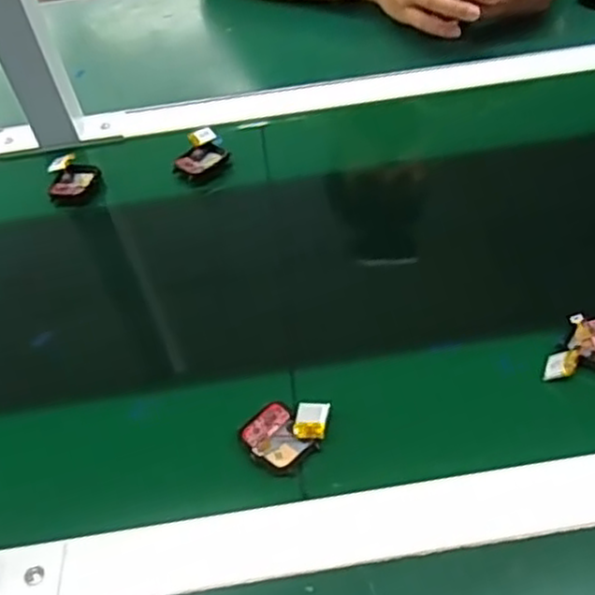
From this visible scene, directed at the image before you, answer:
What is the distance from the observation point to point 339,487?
0.417 meters

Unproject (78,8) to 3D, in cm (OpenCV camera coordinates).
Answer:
(-26.5, -35.0, 88.5)

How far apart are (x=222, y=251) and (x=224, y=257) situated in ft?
0.035

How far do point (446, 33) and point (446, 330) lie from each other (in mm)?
912

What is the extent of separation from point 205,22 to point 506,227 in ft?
2.987

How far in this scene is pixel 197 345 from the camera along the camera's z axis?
3.357ft

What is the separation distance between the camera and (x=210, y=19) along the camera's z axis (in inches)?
33.32

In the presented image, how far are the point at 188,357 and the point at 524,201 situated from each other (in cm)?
87.2

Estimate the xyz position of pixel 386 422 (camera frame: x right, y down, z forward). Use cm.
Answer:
(5.5, 7.7, 43.9)

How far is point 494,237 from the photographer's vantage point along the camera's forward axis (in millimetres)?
1541

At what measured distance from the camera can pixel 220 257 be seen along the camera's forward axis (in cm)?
102.5

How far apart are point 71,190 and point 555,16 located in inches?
21.78

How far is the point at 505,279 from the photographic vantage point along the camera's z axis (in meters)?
1.567

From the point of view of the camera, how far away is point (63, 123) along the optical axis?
0.672m

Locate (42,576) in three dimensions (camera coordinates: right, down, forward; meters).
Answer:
(-0.138, 0.152, 0.401)

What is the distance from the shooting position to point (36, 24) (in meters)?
0.616

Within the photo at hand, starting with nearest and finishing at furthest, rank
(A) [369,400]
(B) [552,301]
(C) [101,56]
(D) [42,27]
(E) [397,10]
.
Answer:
(A) [369,400]
(D) [42,27]
(E) [397,10]
(C) [101,56]
(B) [552,301]

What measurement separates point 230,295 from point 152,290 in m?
0.185

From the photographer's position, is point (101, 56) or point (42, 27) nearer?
point (42, 27)

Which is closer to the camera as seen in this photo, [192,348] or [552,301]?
[192,348]

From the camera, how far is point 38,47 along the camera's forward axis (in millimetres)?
620

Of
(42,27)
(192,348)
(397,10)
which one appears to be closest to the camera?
(42,27)
